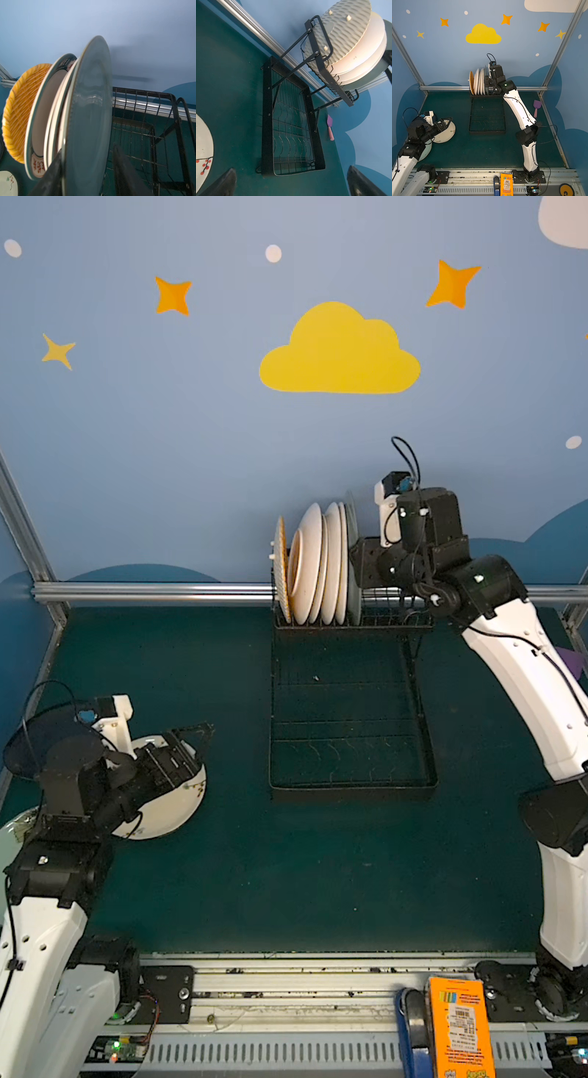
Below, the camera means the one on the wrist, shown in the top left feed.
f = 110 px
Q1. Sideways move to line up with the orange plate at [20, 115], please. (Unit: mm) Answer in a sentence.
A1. In the left-right direction, the orange plate at [20, 115] is displaced from the claw by 91 millimetres to the left.

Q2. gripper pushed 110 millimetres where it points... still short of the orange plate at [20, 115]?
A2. Nope

